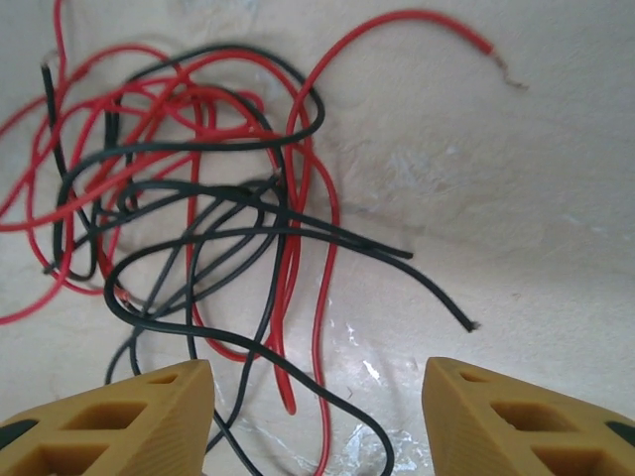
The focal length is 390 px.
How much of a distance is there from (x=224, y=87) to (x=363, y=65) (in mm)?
63

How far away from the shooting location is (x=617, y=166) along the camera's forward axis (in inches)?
5.23

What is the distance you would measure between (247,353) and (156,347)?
0.055 m

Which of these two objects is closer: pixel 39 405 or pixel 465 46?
pixel 465 46

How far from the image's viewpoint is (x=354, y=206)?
0.540 feet

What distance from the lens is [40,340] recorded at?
9.36 inches

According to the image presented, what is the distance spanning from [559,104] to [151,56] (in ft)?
0.592

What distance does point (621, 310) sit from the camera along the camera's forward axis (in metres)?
0.137

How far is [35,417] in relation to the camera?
66mm

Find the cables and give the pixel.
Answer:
(198, 218)

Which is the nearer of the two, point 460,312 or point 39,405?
point 460,312

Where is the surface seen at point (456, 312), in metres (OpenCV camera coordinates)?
(0.056, 0.031, 0.155)

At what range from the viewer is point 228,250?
0.187 meters

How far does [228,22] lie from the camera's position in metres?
0.176

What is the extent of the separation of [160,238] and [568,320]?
18.4cm

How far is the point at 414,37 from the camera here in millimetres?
150

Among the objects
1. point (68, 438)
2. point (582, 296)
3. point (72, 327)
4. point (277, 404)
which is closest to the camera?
point (68, 438)

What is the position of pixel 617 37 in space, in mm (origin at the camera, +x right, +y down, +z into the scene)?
(101, -66, 130)
